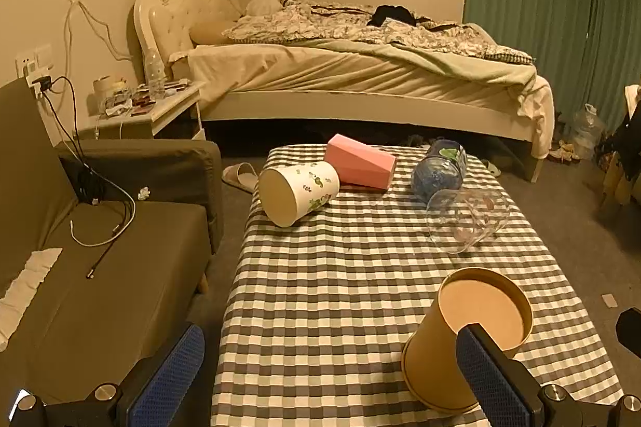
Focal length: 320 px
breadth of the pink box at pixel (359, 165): 6 cm
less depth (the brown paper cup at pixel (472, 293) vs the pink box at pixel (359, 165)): The brown paper cup
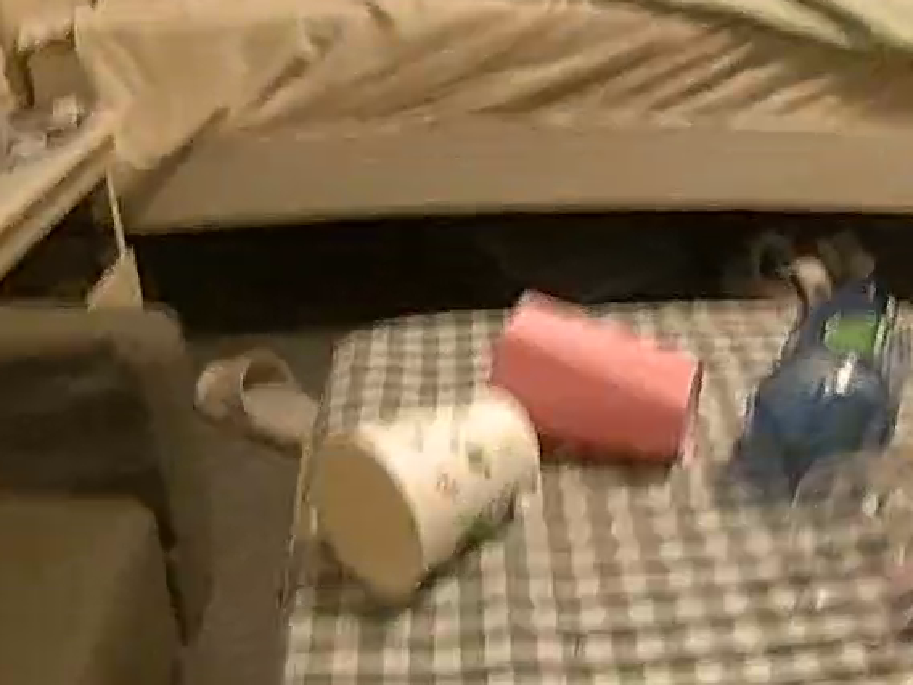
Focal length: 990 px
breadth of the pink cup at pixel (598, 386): 6 cm
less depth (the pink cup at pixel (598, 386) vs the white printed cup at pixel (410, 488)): The white printed cup
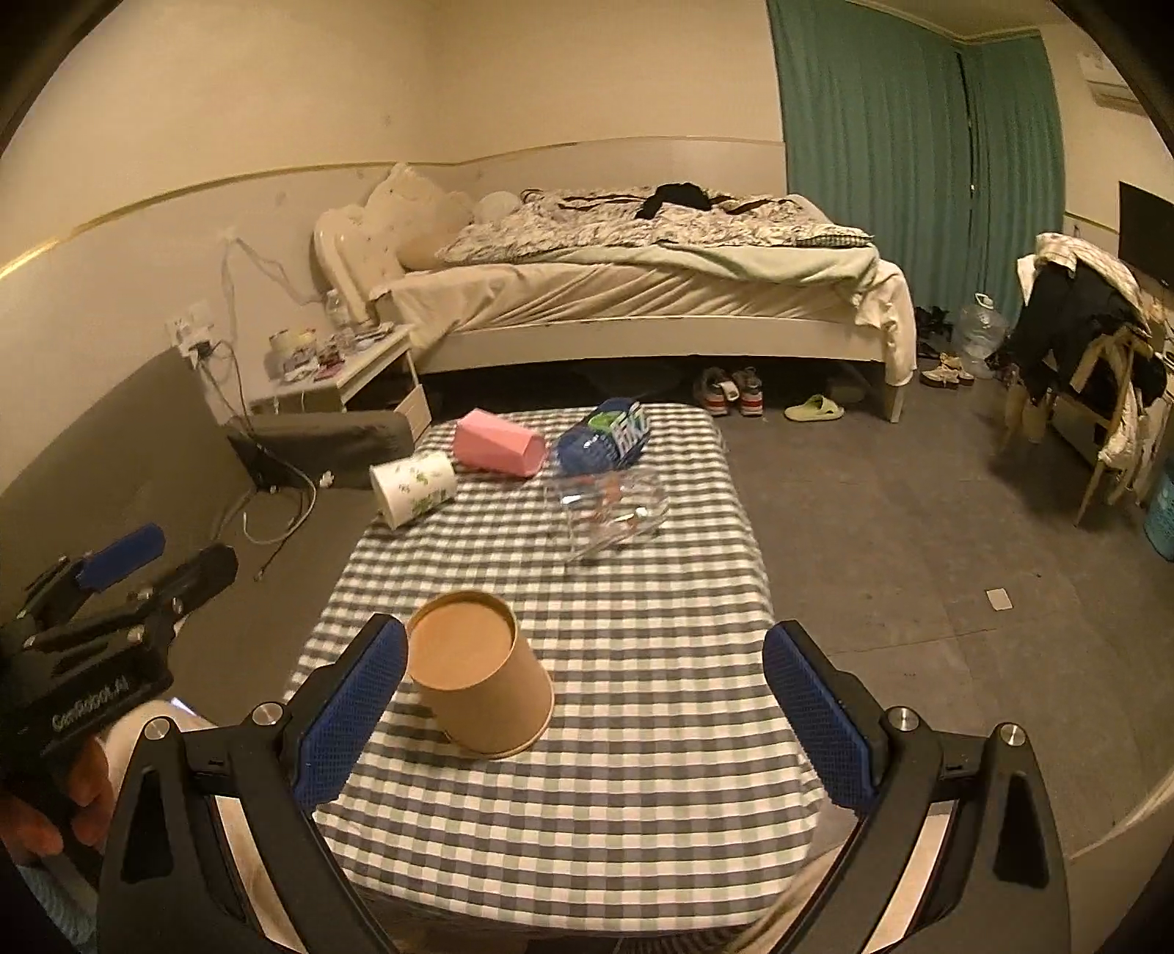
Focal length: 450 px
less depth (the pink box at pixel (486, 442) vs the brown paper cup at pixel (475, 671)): The brown paper cup
